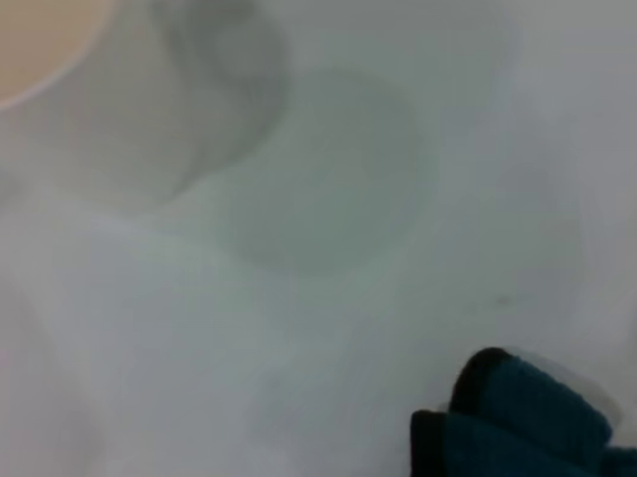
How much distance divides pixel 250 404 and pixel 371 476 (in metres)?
0.04

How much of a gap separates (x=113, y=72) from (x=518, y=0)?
0.13 metres

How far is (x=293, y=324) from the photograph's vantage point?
0.746 feet

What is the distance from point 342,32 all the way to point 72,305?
0.12 metres

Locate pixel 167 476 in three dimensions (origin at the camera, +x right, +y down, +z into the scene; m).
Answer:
(-0.043, 0.068, 0.219)

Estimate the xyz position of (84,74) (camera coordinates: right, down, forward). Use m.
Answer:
(-0.053, -0.037, 0.176)

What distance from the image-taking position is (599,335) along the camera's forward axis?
8.32 inches

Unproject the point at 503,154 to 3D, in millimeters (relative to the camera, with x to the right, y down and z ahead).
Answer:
(56, -25, 232)

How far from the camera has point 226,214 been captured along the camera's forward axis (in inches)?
9.53

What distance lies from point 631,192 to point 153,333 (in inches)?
5.80

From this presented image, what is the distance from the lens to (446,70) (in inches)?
9.59

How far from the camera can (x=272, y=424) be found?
219 mm

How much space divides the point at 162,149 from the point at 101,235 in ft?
0.13

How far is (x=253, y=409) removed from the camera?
0.726 feet

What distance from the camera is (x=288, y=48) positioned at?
256mm

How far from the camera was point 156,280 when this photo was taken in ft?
0.79

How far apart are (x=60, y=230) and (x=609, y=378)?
0.569 feet

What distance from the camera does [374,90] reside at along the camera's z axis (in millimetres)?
245
